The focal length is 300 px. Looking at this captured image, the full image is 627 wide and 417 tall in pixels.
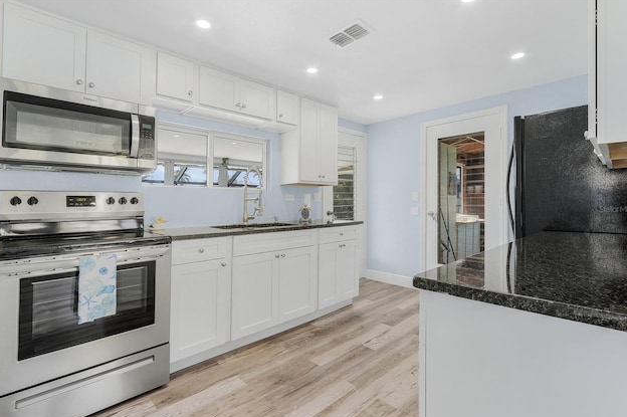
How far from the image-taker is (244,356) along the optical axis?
7.78 feet

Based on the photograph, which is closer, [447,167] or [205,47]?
[205,47]

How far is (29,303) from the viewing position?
1531 mm

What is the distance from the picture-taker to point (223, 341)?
2.32m

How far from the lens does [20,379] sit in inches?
59.3

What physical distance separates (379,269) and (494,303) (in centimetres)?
400

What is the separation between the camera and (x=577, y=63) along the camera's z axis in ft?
8.56

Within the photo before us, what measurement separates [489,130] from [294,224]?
2.45 metres

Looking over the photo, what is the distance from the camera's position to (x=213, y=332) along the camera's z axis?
2.27 m

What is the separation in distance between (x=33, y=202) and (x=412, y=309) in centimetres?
339

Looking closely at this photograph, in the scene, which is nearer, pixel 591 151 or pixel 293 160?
pixel 591 151

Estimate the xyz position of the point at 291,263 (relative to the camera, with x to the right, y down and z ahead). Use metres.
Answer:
(-0.20, 0.51, 2.80)

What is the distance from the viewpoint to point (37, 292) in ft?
5.11

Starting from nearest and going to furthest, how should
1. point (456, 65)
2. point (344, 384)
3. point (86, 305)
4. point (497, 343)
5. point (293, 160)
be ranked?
1. point (497, 343)
2. point (86, 305)
3. point (344, 384)
4. point (456, 65)
5. point (293, 160)

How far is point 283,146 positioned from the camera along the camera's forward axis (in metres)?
3.44

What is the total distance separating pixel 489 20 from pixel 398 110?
1952 millimetres

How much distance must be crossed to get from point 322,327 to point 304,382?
909 millimetres

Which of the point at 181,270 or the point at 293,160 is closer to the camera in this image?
the point at 181,270

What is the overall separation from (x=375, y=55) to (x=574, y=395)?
2471 millimetres

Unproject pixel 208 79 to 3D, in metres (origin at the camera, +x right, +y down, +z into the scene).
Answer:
(-0.89, -1.09, 2.58)

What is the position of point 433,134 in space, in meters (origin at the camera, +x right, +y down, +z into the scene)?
(1.55, -0.96, 3.94)

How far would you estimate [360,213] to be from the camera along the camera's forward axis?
15.3 feet

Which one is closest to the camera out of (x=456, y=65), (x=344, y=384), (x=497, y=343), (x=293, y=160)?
(x=497, y=343)
